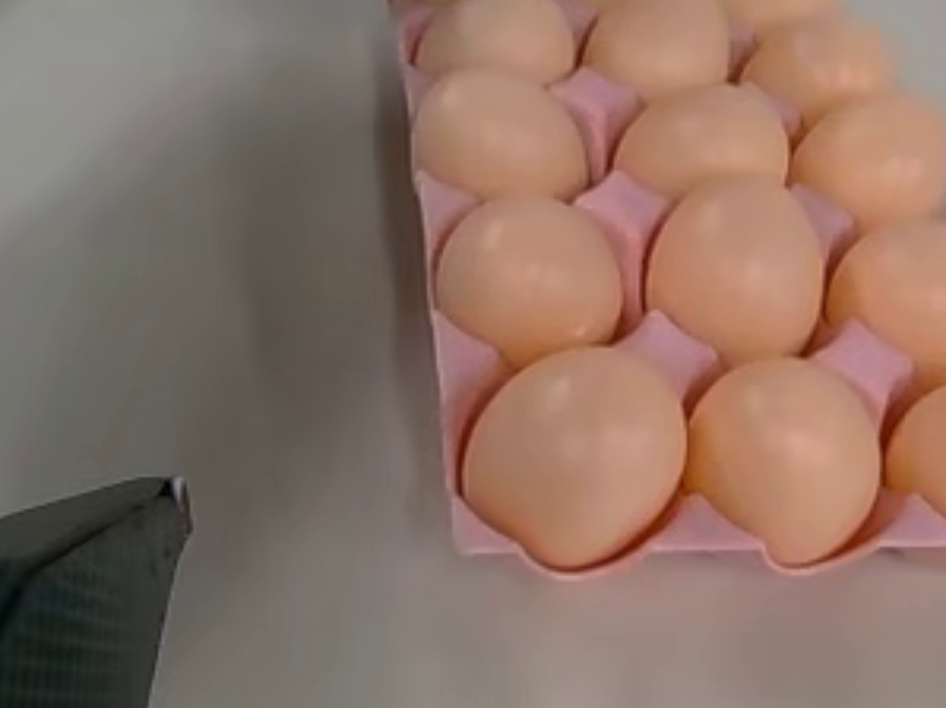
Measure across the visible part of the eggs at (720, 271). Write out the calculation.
Actual size ≈ 4.3 cm
Edge pixels: (647, 271), (824, 271)
Size in the image = 824 - 647 = 177 px
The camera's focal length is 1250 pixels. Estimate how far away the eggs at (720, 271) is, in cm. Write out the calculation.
Depth = focal length × actual size / size in the image = 1250 × 4.3 / 177 = 30.4 cm
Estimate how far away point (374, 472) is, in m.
0.28
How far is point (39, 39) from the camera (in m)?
0.37
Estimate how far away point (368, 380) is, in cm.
30.1
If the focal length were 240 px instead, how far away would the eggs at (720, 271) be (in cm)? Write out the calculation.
Depth = focal length × actual size / size in the image = 240 × 4.3 / 177 = 5.8 cm
